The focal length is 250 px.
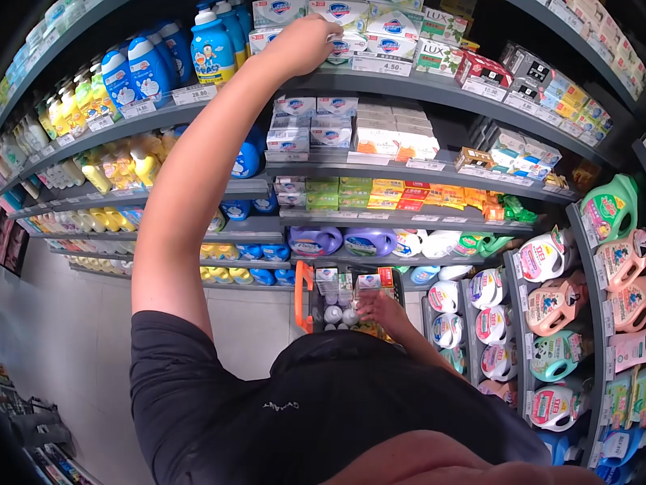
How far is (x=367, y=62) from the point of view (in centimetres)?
32.5

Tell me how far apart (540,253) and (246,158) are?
1.006m

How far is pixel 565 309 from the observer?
50.4 centimetres

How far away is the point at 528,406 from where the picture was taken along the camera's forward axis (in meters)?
0.533

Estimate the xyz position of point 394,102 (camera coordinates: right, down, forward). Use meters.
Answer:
(0.195, -0.393, 0.595)

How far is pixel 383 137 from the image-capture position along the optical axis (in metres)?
0.527

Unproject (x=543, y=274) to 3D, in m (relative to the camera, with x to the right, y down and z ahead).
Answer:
(0.811, 0.124, 0.643)

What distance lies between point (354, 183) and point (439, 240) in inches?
22.13

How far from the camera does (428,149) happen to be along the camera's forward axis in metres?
0.528

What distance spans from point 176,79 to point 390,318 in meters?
0.735

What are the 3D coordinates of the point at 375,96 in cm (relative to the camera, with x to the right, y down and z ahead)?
(13.9, -40.6, 59.6)

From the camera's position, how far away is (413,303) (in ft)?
5.774

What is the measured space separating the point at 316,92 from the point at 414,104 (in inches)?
11.45

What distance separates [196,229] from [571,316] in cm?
101.9

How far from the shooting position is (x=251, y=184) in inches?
26.05

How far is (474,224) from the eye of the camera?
0.831 meters

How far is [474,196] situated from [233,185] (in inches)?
33.53

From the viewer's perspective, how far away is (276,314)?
1545 millimetres
